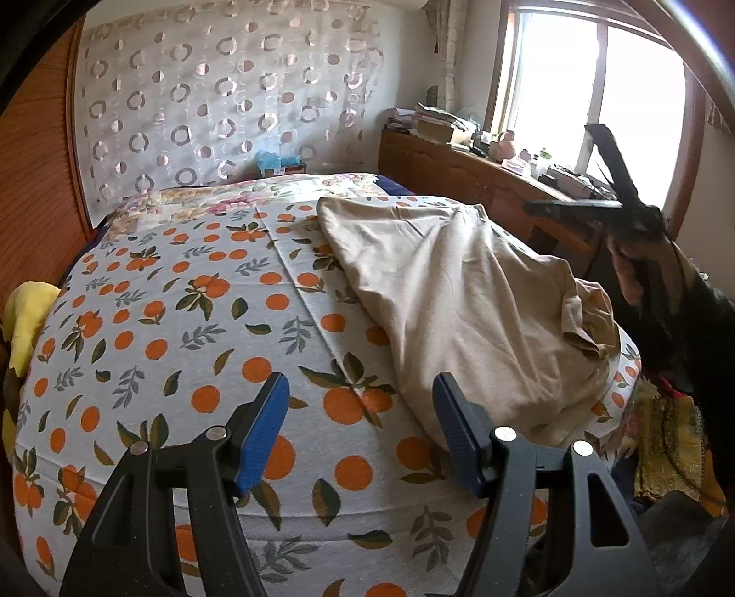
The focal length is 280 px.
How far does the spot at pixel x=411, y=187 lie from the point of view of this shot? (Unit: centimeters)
189.0 cm

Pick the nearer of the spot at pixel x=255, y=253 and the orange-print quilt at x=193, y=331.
the orange-print quilt at x=193, y=331

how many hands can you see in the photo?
there's one hand, over on the right.

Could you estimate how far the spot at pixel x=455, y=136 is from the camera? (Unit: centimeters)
149.2 cm

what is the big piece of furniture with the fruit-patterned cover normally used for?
sleeping or lying down on

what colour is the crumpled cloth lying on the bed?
it's beige.

